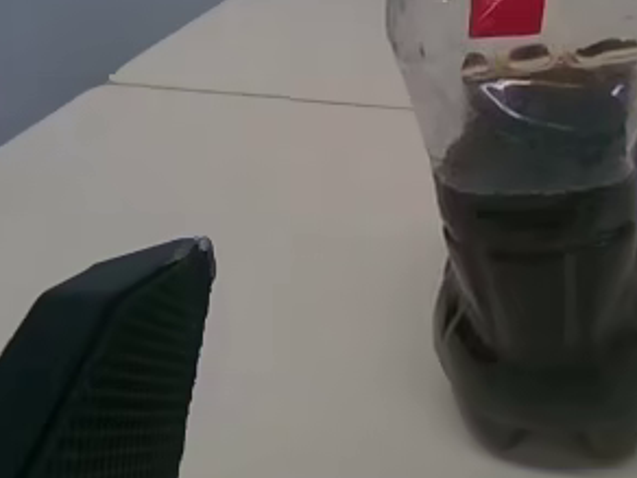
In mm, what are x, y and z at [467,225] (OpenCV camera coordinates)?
(29, -3, 168)

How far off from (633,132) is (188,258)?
9.7 cm

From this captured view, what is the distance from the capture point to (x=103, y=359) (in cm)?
7.4

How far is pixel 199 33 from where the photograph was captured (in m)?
0.451

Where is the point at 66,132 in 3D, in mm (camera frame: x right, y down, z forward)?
(-106, -46, 379)

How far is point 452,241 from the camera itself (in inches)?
6.92

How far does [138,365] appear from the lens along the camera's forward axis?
0.265ft

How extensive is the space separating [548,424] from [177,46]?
0.315 metres

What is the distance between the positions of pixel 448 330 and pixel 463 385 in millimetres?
13

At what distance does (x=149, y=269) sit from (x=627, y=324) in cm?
12.2

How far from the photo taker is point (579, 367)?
178mm

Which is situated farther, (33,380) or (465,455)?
(465,455)

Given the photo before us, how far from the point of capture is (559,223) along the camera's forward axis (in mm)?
159

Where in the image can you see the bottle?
[544,114]

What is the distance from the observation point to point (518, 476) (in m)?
0.184

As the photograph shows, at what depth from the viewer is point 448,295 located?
0.198 m

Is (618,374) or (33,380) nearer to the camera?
(33,380)
